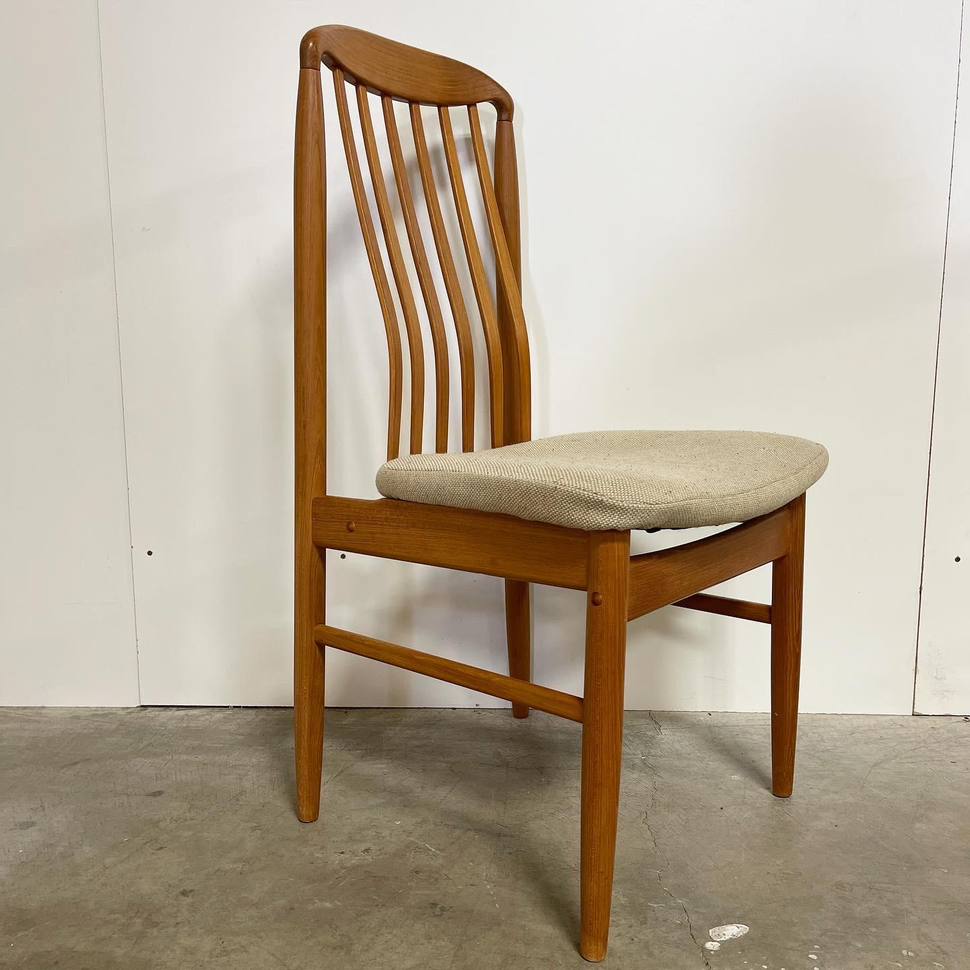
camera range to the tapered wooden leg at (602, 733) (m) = 1.2
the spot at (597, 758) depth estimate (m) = 1.2
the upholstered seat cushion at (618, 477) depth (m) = 1.2
